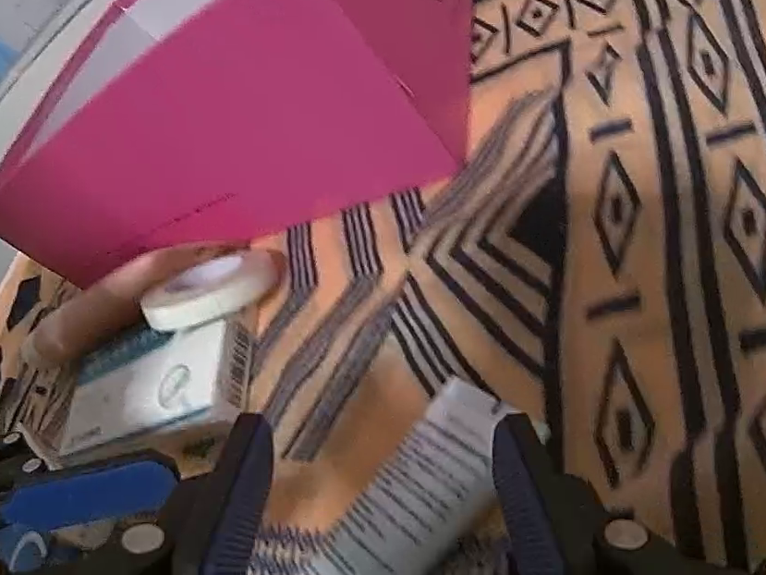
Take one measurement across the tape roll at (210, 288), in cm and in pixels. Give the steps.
Actual size ~ 5.6 cm
Opposite edges: (147, 320), (273, 264)
Size in pixels = sqrt((273 - 147)**2 + (320 - 264)**2) = 138 px
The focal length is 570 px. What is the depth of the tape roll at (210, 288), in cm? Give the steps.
Distance from the camera = focal length * actual size / size in pixels = 570 * 5.6 / 138 = 23.1 cm
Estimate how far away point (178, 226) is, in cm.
26.8
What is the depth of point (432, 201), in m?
0.211
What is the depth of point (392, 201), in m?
0.226
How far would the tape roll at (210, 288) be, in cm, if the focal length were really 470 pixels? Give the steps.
Distance from the camera = focal length * actual size / size in pixels = 470 * 5.6 / 138 = 19.1 cm
